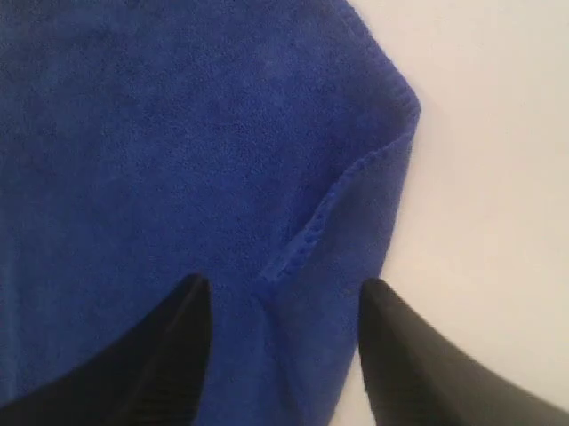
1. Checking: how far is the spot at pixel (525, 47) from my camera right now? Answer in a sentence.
Measured from the camera, the spot at pixel (525, 47) is 16.1 centimeters away.
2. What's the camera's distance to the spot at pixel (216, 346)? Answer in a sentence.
The spot at pixel (216, 346) has a depth from the camera of 20.2 centimeters.
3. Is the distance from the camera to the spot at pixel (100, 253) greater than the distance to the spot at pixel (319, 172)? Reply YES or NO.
YES
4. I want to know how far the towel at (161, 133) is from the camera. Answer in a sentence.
The camera is separated from the towel at (161, 133) by 20.3 centimeters.
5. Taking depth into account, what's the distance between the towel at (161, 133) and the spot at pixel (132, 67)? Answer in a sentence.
The distance separating the towel at (161, 133) and the spot at pixel (132, 67) is roughly 3.3 centimeters.
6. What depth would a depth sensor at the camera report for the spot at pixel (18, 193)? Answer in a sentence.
In camera coordinates, the spot at pixel (18, 193) has a depth of 22.5 centimeters.
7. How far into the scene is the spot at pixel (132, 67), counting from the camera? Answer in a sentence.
The camera sees the spot at pixel (132, 67) at a depth of 20.3 centimeters.
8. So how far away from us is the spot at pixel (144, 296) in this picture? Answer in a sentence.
In camera coordinates, the spot at pixel (144, 296) has a depth of 21.1 centimeters.
